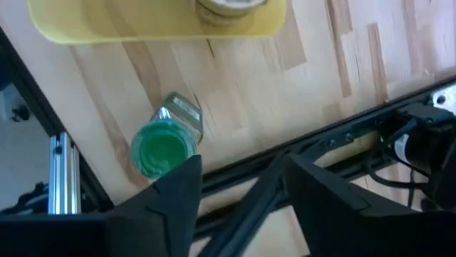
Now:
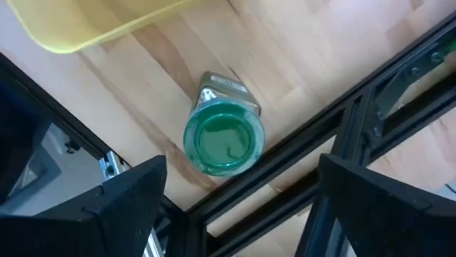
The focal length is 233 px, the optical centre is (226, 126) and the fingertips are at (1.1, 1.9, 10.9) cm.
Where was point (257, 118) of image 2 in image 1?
[194, 143]
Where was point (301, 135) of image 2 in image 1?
[239, 167]
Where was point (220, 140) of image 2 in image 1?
[161, 152]
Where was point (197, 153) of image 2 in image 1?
[140, 157]
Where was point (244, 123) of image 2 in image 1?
[183, 145]
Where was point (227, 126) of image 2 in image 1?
[170, 142]
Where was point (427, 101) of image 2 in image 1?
[339, 168]
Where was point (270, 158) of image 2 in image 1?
[206, 180]
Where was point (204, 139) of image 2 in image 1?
[150, 147]
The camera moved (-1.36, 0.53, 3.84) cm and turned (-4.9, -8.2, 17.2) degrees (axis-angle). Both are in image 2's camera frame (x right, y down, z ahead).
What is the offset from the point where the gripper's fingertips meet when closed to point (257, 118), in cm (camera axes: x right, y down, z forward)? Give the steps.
In image 1: (194, 143)
Lens distortion: small
With the camera's turn undone = (194, 143) rotated by (4.9, 8.2, -17.2) degrees = (231, 127)
Shift in x = 231 − 257 = -26 px
Pixels from centre = 231 − 226 = 5 px
Depth = (focal length × move right − pixels from centre × move ahead) ÷ shift = (233 × (-1.36) − 5 × 3.84) ÷ (-26) = (-316.88 − 19.2) ÷ (-26) = -336.08 ÷ (-26) = 12.9 cm
Right of the camera = (x − centre x) × depth ÷ focal length = (257 − 226) × 12.9 ÷ 233 = 1.7 cm
Down from the camera = (y − centre y) × depth ÷ focal length = (118 − 126) × 12.9 ÷ 233 = -0.4 cm
Offset = (right, down, depth) − fingertips = (1.7, -0.4, 12.9) − (1.1, 1.9, 10.9) = (0.6, -2.3, 2.0) cm
Would the fingertips close on that exact spot? no
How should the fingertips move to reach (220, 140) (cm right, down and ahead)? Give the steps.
In image 1: (161, 152)
Lens distortion: small
With the camera's turn undone = (161, 152) rotated by (4.9, 8.2, -17.2) degrees = (203, 144)
Shift in x = 203 − 220 = -17 px
Pixels from centre = 203 − 226 = -23 px
Depth = (focal length × move right − pixels from centre × move ahead) ÷ shift = (233 × (-1.36) − (-23) × 3.84) ÷ (-17) = (-316.88 − (-88.32)) ÷ (-17) = -228.56 ÷ (-17) = 13.4 cm
Right of the camera = (x − centre x) × depth ÷ focal length = (220 − 226) × 13.4 ÷ 233 = -0.3 cm
Down from the camera = (y − centre y) × depth ÷ focal length = (140 − 126) × 13.4 ÷ 233 = 0.8 cm
Offset = (right, down, depth) − fingertips = (-0.3, 0.8, 13.4) − (1.1, 1.9, 10.9) = (-1.4, -1.1, 2.5) cm
Would the fingertips close on that exact spot? no
